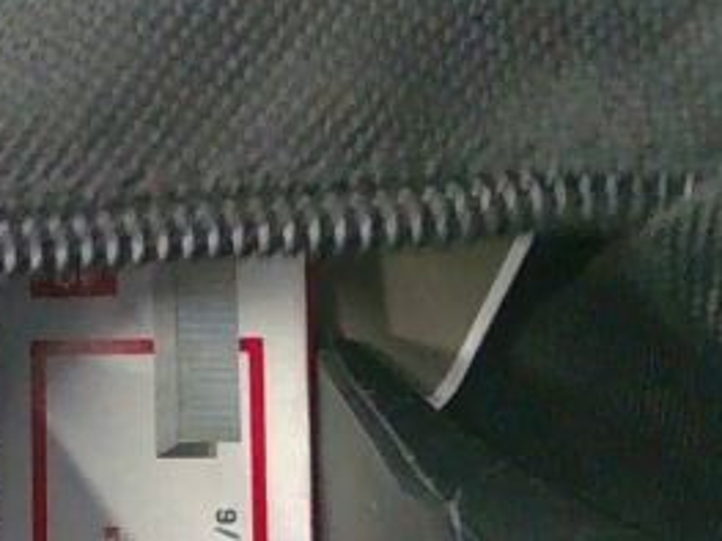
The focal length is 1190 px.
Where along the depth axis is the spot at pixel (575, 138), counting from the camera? 89 millimeters.
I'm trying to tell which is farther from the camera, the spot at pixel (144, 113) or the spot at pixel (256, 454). The spot at pixel (256, 454).
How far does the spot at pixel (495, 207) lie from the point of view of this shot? 87 millimeters.
